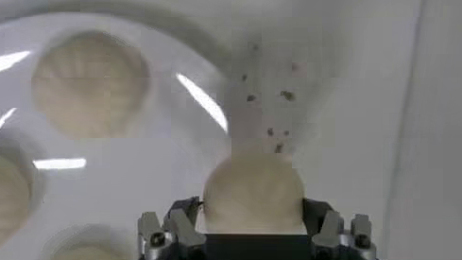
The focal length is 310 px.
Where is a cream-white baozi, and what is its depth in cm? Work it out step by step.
Position in the image: (253, 195)
Edge pixels: (203, 192), (303, 192)
Span in the image = 303 − 203 = 100 px
True span ≈ 7.3 cm
Distance = focal length × true span ÷ span in the image = 310 × 7.3 ÷ 100 = 22.6 cm
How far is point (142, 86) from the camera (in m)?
0.30
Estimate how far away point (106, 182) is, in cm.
30.6
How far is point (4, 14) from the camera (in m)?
0.27
